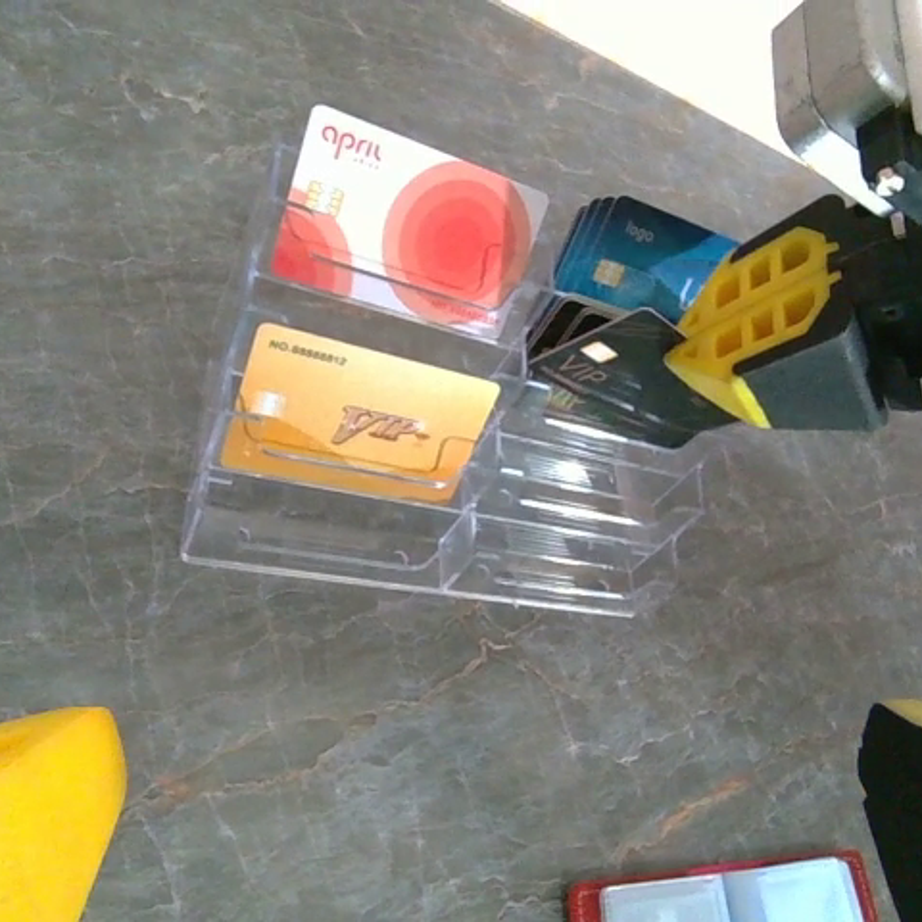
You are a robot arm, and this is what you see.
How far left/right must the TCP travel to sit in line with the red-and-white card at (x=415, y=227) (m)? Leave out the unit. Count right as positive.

-0.025

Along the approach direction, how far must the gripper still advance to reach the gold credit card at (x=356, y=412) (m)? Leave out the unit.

0.169

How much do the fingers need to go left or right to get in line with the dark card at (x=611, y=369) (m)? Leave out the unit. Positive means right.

0.045

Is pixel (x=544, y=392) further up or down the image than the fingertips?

up

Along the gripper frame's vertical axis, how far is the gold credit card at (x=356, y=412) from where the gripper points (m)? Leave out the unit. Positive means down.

0.024

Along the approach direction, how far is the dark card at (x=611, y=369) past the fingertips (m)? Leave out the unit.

0.191

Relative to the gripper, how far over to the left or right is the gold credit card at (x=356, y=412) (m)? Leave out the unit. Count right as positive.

-0.045

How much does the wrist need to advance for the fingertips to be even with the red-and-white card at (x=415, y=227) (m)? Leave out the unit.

0.193

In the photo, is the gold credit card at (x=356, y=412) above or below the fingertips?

above

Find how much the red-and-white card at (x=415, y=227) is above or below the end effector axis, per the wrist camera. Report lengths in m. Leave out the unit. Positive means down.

-0.033

